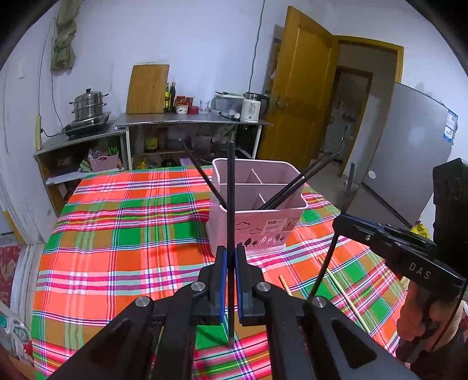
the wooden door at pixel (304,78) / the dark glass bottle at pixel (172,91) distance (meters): 1.209
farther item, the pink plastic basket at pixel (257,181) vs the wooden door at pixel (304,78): wooden door
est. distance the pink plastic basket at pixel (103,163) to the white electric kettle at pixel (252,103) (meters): 1.147
